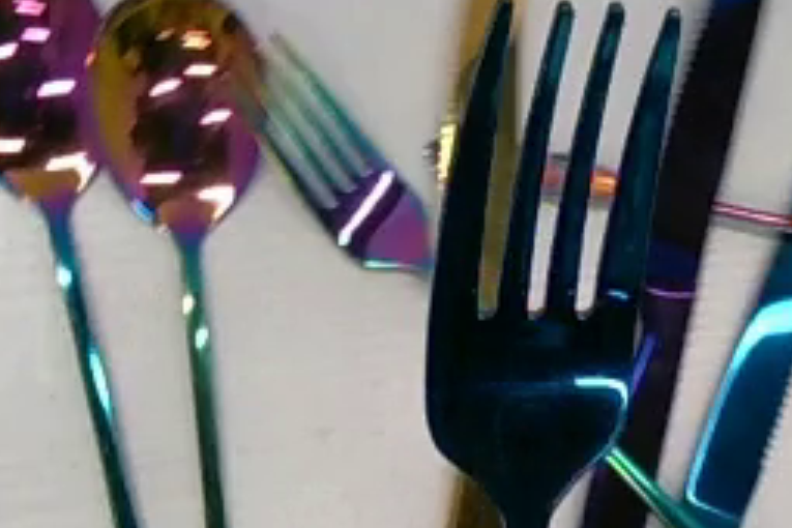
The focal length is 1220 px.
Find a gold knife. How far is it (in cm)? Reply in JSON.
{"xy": [464, 526], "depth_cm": 30.8}
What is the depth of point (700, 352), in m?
0.328
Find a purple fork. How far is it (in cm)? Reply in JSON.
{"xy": [368, 206], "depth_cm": 29.6}
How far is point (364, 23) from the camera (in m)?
0.297
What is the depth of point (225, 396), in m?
0.289
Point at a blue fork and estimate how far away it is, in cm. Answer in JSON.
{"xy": [526, 386], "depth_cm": 14.7}
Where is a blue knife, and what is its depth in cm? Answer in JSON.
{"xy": [753, 386], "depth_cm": 33.1}
